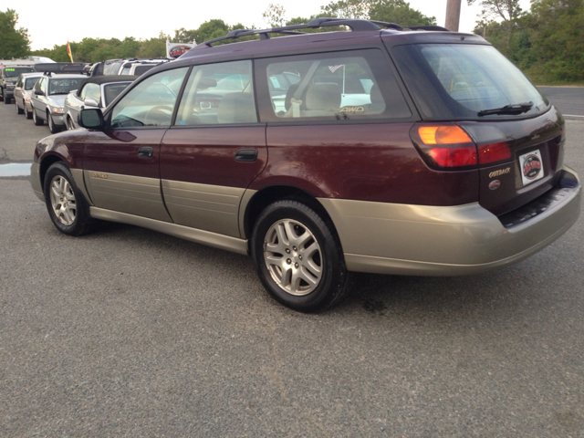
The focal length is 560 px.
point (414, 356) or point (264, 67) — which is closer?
point (414, 356)

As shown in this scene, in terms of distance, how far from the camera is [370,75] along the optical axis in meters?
3.28

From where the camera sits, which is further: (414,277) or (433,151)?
(414,277)

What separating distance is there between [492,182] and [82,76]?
1656 cm

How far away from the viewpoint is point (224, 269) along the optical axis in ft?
15.0

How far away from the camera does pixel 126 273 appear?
14.9 feet

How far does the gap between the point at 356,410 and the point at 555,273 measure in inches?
90.9

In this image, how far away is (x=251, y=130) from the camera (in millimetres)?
3779

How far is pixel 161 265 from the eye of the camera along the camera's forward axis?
471cm

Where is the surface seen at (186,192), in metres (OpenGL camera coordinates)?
(-0.79, 0.20, -4.24)

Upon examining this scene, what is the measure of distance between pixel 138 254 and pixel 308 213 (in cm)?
218

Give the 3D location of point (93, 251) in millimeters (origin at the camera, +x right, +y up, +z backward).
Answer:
(-1812, -296, -5133)

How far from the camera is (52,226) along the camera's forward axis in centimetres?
600

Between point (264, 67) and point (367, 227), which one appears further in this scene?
point (264, 67)

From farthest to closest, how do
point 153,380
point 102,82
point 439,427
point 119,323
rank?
point 102,82, point 119,323, point 153,380, point 439,427

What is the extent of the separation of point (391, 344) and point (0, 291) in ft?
9.54

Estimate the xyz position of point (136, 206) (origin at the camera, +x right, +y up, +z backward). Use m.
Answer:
(-1.33, 0.11, -4.80)

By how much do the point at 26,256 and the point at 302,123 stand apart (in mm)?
2967

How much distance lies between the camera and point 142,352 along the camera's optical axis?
3217mm

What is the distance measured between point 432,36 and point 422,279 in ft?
5.73

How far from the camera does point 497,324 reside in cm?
342

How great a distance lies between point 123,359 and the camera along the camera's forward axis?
3.14 meters

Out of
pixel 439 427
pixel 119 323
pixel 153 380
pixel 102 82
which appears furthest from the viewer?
pixel 102 82
